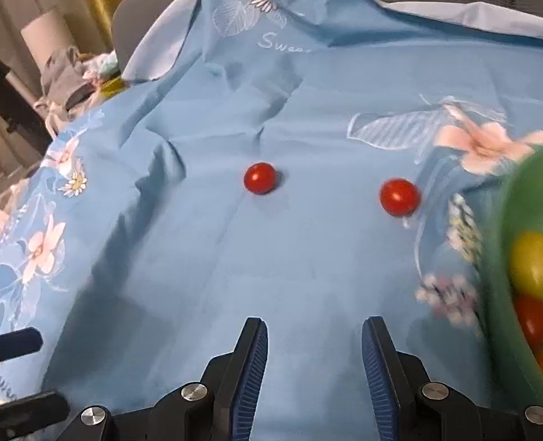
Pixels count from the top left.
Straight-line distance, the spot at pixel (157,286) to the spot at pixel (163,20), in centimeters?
51.1 cm
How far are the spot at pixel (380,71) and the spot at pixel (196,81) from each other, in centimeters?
27.5 cm
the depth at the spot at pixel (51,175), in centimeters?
43.8 cm
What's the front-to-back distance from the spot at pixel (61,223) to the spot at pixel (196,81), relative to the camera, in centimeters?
13.9 cm
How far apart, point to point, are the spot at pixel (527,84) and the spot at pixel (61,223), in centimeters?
57.8 cm
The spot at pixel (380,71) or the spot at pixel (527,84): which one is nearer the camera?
the spot at pixel (527,84)
